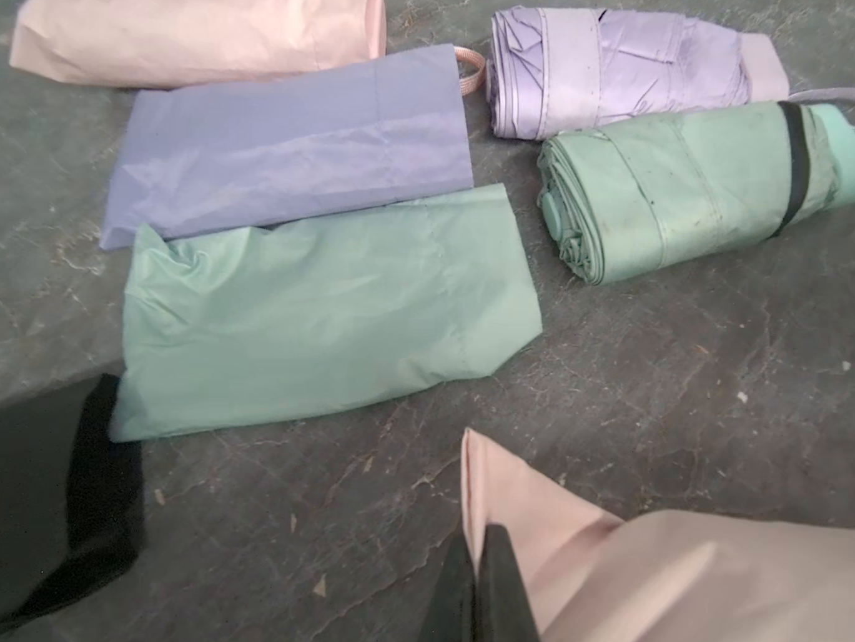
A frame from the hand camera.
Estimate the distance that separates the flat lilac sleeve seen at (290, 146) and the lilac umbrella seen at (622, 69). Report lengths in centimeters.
16.4
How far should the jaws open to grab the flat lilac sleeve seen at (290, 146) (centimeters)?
6.7
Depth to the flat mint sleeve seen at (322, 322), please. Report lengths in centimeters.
18.3
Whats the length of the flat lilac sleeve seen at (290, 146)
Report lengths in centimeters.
16.2
